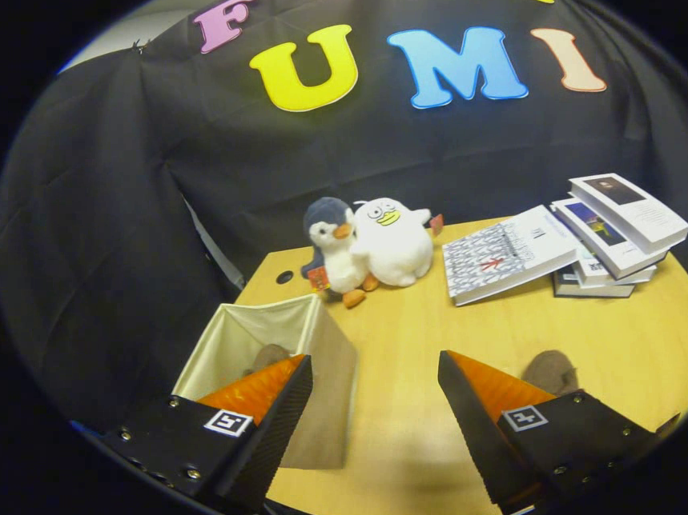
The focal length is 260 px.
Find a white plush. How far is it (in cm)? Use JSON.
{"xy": [393, 244], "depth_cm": 46.6}
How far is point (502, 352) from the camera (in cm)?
32.6
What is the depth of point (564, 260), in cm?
33.9
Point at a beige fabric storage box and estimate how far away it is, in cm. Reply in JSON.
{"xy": [293, 324], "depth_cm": 34.8}
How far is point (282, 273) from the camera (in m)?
0.702
